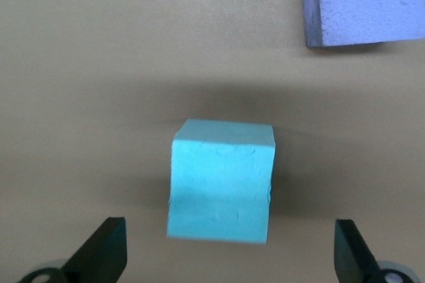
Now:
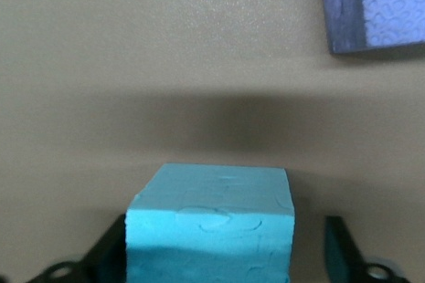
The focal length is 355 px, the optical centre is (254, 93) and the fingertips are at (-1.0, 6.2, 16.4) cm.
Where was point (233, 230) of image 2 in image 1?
[237, 155]
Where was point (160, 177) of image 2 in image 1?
[188, 125]
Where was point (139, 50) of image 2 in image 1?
[172, 39]
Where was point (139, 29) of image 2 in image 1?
[173, 24]
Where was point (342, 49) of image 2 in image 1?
[312, 45]
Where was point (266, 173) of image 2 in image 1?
[258, 127]
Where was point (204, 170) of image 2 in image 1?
[216, 124]
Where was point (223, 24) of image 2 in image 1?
[232, 22]
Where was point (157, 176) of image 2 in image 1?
[186, 125]
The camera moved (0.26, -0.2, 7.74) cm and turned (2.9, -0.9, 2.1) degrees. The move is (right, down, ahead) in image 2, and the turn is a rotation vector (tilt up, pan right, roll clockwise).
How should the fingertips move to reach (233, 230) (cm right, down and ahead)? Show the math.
Same point in image 1: (237, 155)
Lens distortion: small
Corrected for the turn = (237, 155) rotated by (-2.9, 0.9, -2.1) degrees = (245, 174)
Disparity in y = 174 - 230 = -56 px
Pixels from centre = 174 - 93 = 81 px
Depth = (focal length * move down - pixels from centre * move ahead) / disparity = (355 * (-0.2) - 81 * 7.74) / (-56) = (-71 - 626.94) / (-56) = -697.94 / (-56) = 12.5 cm
Right of the camera = (x - centre x) * depth / focal length = (233 - 254) * 12.5 / 355 = -0.7 cm
Down from the camera = (y - centre y) * depth / focal length = (230 - 93) * 12.5 / 355 = 4.8 cm
From the fingertips = (right, down, depth) - fingertips = (-0.7, 4.8, 12.5) - (-1.0, 6.2, 16.4) = (0.3, -1.4, -3.9) cm
Between the fingers? maybe
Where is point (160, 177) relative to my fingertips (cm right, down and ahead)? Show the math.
Same point in image 1: (188, 125)
Lens distortion: small
Corrected for the turn = (188, 125) rotated by (-2.9, 0.9, -2.1) degrees = (195, 145)
Disparity in x = 195 - 160 = 35 px
Pixels from centre = 195 - 254 = -59 px
Depth = (focal length * move right - pixels from centre * move ahead) / disparity = (355 * 0.26 - (-59) * 7.74) / 35 = (92.3 - (-456.66)) / 35 = 548.96 / 35 = 15.7 cm
Right of the camera = (x - centre x) * depth / focal length = (160 - 254) * 15.7 / 355 = -4.2 cm
Down from the camera = (y - centre y) * depth / focal length = (177 - 93) * 15.7 / 355 = 3.7 cm
From the fingertips = (right, down, depth) - fingertips = (-4.2, 3.7, 15.7) - (-1.0, 6.2, 16.4) = (-3.2, -2.5, -0.7) cm
Between the fingers? no
